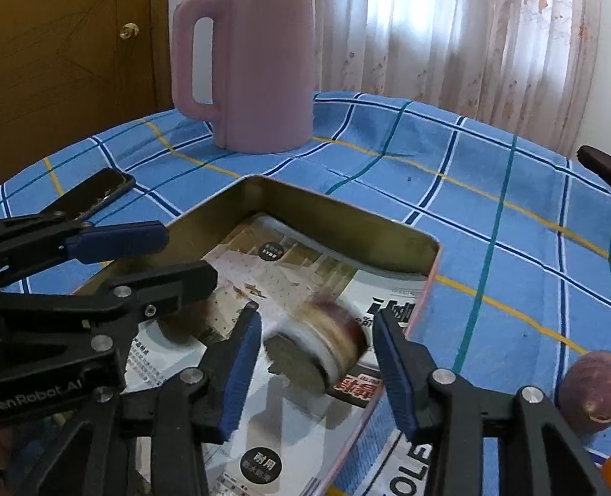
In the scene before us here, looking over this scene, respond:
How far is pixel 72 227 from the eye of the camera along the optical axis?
0.125 m

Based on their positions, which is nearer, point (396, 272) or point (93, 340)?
point (93, 340)

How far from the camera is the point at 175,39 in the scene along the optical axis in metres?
0.262

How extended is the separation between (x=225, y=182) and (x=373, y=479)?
11.15 inches

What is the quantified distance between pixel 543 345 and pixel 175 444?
0.218m

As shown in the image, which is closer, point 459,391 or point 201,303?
point 459,391

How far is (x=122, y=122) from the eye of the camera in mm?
849

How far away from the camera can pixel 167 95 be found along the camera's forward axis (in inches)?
34.55

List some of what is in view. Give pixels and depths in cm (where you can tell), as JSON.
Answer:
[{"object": "purple fruit", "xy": [596, 393]}, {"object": "metal tin", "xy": [341, 212], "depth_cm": 20.6}, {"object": "black phone", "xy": [96, 191], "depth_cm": 28.2}, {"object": "pink kettle", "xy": [250, 71], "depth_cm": 31.1}, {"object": "blurred purple-and-white fruit", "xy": [319, 348], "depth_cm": 10.0}]

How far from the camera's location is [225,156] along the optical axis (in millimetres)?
358

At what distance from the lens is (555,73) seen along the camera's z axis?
1181 mm

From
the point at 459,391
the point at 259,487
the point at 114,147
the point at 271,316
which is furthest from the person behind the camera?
the point at 114,147

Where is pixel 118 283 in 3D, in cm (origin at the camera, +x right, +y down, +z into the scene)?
(-6.9, 1.4, 9.9)

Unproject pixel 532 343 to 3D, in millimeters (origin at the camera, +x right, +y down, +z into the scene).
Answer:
(152, 66, 161)

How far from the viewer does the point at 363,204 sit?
0.919 feet

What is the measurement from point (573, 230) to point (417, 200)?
7.53 inches

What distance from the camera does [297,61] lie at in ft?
1.042

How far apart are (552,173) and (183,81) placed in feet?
1.454
